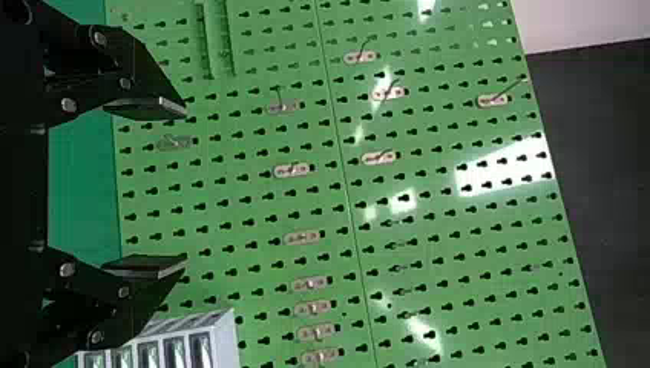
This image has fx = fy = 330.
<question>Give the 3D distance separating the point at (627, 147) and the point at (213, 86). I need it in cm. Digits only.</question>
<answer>105.6</answer>
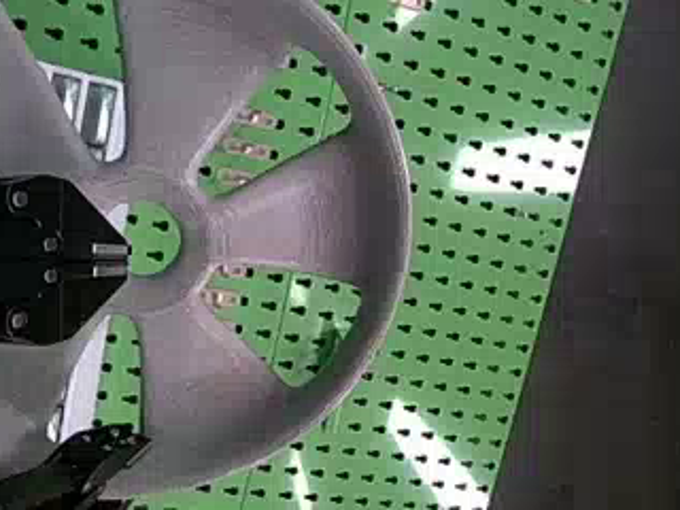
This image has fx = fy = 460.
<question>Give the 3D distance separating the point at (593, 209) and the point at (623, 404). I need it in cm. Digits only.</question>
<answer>46.1</answer>
